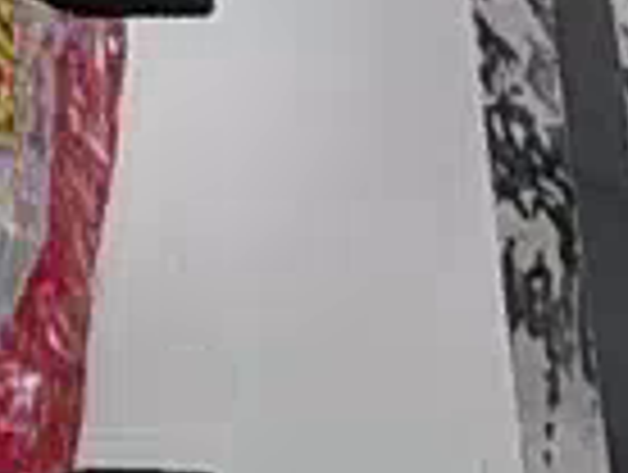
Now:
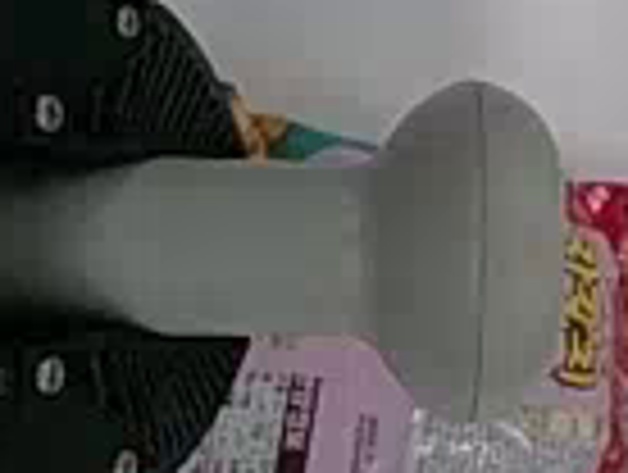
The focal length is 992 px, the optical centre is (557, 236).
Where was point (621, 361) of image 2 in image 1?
[71, 147]
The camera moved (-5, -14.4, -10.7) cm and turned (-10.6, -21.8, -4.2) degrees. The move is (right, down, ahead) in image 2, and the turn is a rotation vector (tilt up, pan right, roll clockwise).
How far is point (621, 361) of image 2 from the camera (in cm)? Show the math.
Same point in image 1: (71, 147)
Lens distortion: small
Corrected for the turn = (71, 147) rotated by (10.6, 21.8, 4.2) degrees = (488, -47)
Disparity in y = -47 − 361 = -408 px
Pixels from centre = -47 − 236 = -283 px
Depth = (focal length × move down − pixels from centre × move ahead) / disparity = (992 × (-14.4) − (-283) × (-10.7)) / (-408) = (-14284.8 − 3028.1) / (-408) = -17312.9 / (-408) = 42.4 cm
